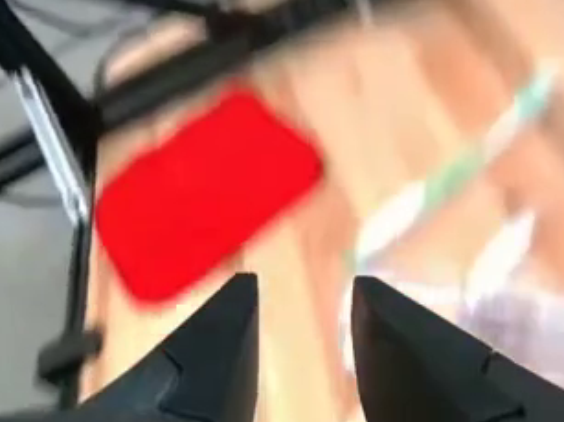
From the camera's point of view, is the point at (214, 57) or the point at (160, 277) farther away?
the point at (214, 57)
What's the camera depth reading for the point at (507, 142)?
about 16.2 inches
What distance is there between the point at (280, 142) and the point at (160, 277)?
about 5.9 inches
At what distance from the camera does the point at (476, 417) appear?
about 2.4 inches
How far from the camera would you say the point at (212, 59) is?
about 24.1 inches
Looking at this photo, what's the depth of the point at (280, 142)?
about 20.0 inches
